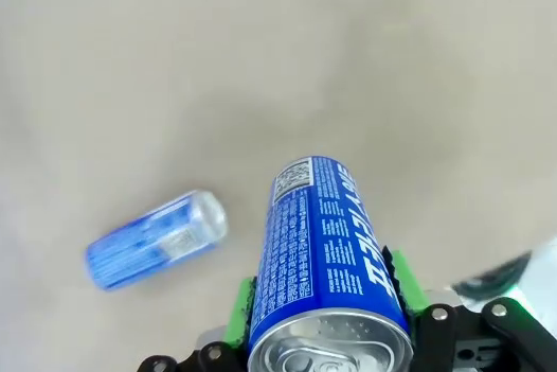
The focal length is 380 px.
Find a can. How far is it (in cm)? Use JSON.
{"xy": [329, 340], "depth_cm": 9.9}
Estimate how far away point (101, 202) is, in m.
0.35
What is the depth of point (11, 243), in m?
0.36
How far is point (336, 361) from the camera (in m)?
0.10
